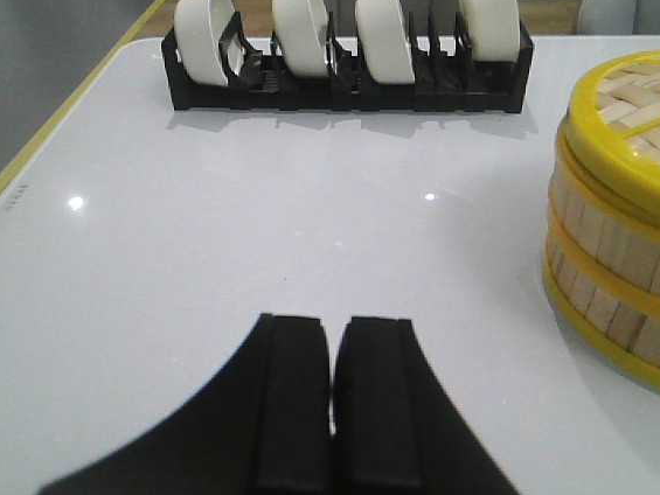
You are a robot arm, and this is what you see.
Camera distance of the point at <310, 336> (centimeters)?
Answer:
Along the camera's viewing axis, the point at <310, 336> is 11.0 cm out.
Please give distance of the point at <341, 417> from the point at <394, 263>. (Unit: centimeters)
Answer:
The segment joining the point at <341, 417> and the point at <394, 263> has a length of 38.2 cm.
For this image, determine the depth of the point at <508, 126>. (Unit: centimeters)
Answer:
Looking through the camera, the point at <508, 126> is about 63.1 cm away.
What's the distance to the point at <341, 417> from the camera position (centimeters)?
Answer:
The point at <341, 417> sits 9.1 cm from the camera.
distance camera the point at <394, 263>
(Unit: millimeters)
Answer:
In camera coordinates, the point at <394, 263> has a depth of 470 mm.
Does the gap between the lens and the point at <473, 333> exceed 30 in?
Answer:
no
